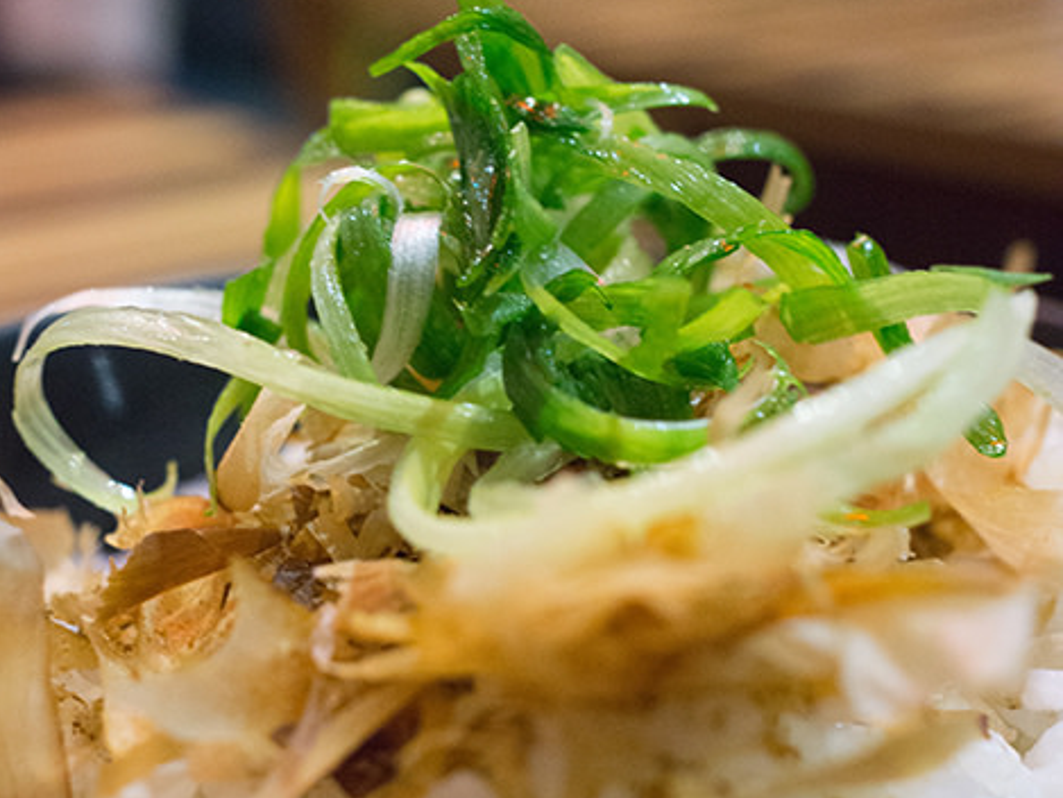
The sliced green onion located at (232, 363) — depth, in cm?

19.1 cm

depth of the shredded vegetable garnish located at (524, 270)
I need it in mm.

192 mm

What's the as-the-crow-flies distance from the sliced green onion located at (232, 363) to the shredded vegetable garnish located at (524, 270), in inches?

0.9 in

